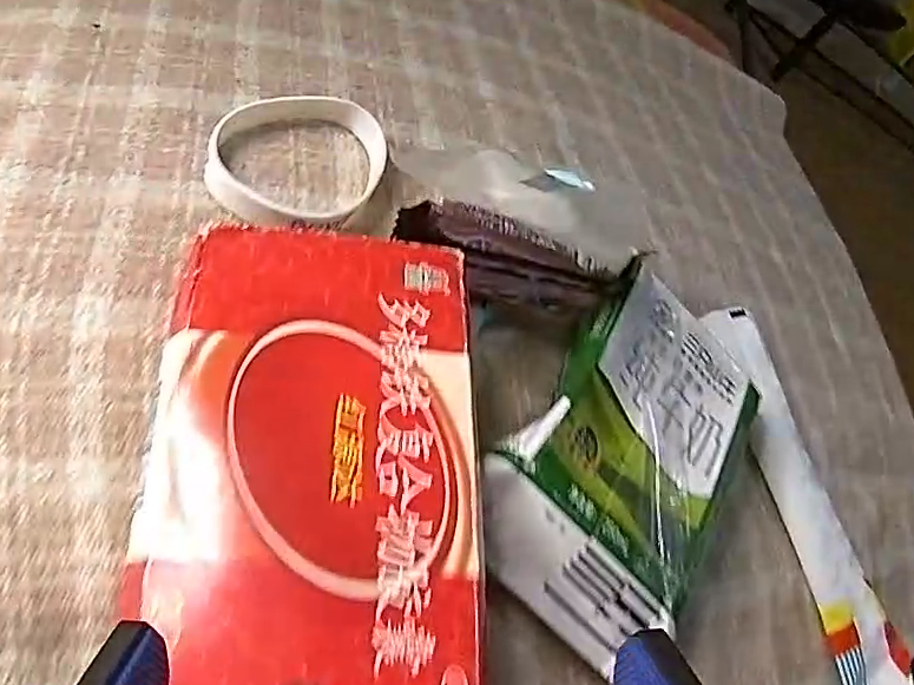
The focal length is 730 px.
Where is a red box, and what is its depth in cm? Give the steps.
Position in the image: (306, 528)
Opposite edges: (132, 530), (477, 515)
Span in the image = √((477 − 132)² + (530 − 515)²) = 345 px
Physical span ≈ 7.9 cm
Depth = focal length × physical span ÷ span in the image = 730 × 7.9 ÷ 345 = 16.7 cm
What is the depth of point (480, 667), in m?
0.151
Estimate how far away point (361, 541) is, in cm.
16.0
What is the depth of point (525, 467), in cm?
19.0
